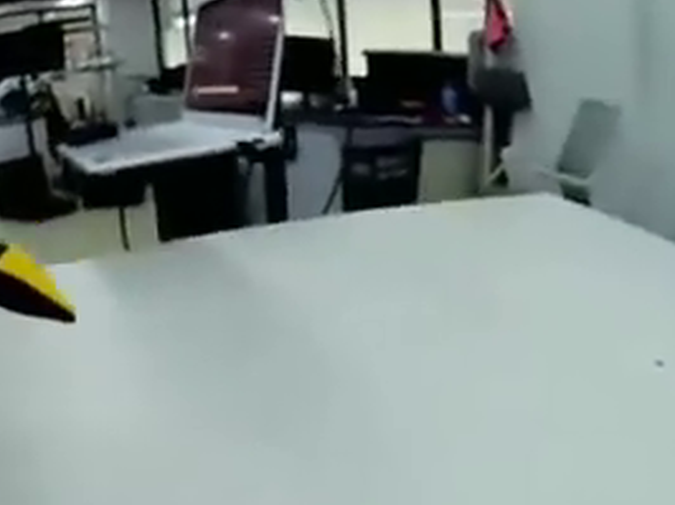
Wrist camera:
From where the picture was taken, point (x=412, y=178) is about 2.360 m away.
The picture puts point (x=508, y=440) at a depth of 0.317 m.
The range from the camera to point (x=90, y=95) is 3.843 m.
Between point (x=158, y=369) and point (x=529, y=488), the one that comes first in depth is point (x=529, y=488).
